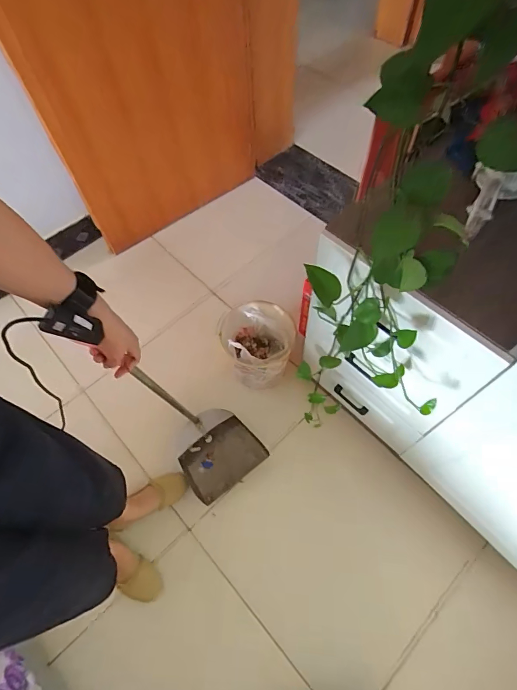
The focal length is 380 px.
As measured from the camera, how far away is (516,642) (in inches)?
37.93

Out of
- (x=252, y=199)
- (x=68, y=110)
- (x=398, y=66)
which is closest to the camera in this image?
(x=398, y=66)

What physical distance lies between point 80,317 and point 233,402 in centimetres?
73.2

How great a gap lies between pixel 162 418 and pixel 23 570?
675 mm

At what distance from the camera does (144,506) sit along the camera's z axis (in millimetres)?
1096

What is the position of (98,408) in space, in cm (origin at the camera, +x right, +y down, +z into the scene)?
(-52.4, 21.0, 124.1)

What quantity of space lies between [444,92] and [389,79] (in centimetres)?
7.5

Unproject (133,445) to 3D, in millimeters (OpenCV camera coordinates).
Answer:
(-394, 317, 1196)

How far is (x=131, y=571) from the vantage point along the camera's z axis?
99.9 centimetres

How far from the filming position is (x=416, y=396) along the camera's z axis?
820 millimetres

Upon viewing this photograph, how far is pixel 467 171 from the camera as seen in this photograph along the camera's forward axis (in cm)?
74.9

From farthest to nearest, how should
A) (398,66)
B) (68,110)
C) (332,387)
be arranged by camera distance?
(68,110), (332,387), (398,66)

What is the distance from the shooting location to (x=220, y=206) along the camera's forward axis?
5.852 feet

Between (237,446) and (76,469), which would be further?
(237,446)

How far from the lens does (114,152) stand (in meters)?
1.559

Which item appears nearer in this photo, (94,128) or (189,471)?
(189,471)

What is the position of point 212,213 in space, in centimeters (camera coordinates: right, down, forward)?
(-22.0, -63.0, 181.7)

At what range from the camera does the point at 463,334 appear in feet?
2.068

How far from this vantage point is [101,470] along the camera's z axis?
35.90 inches

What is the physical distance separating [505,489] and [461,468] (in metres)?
0.094

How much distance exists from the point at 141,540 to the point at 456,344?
986 mm

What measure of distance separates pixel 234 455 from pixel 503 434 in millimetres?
691

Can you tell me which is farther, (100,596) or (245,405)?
(245,405)
